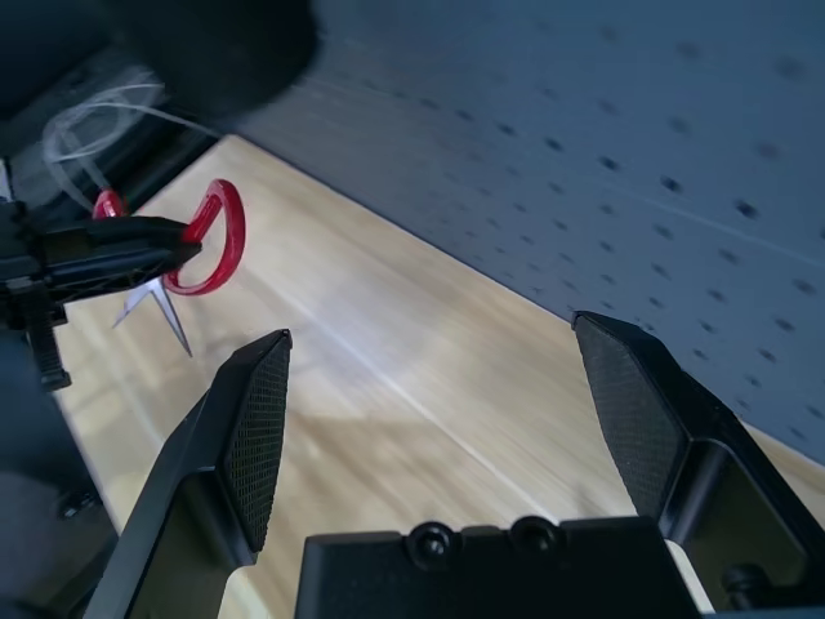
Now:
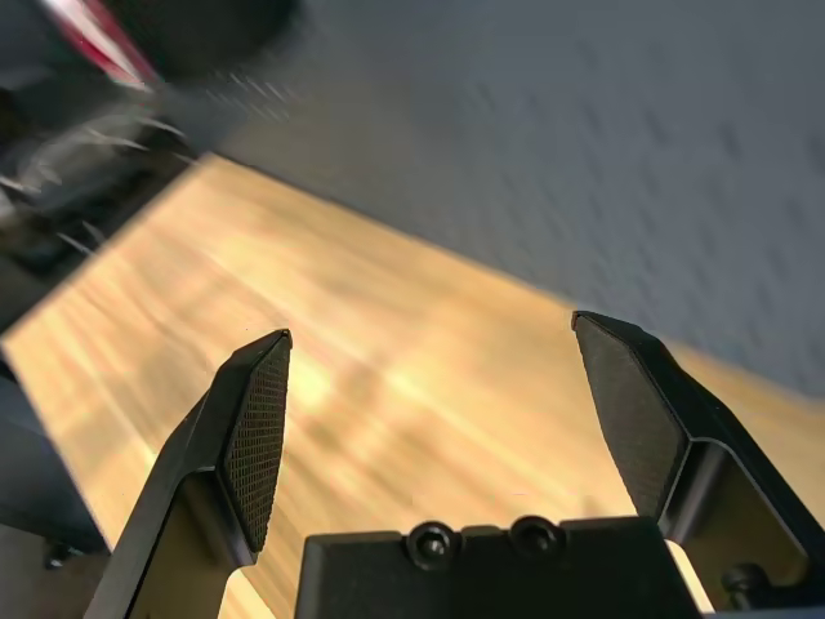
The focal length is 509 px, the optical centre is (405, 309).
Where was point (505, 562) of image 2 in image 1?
on the gripper
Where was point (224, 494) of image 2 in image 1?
on the gripper
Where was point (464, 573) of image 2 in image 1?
on the gripper
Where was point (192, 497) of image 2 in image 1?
on the gripper
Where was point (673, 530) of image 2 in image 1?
on the gripper
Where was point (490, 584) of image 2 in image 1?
on the gripper
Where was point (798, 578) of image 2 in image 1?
on the gripper
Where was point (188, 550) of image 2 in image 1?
on the gripper
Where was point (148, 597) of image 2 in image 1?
on the gripper
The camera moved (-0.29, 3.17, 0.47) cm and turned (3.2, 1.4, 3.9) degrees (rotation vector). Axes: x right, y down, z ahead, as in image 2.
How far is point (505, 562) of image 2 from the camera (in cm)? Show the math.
Same point in image 1: it moves with the camera, so can't triangulate
Depth by eye ≈ 6.2 cm
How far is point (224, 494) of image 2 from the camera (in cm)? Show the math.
Same point in image 1: it moves with the camera, so can't triangulate
Depth by eye ≈ 8.1 cm
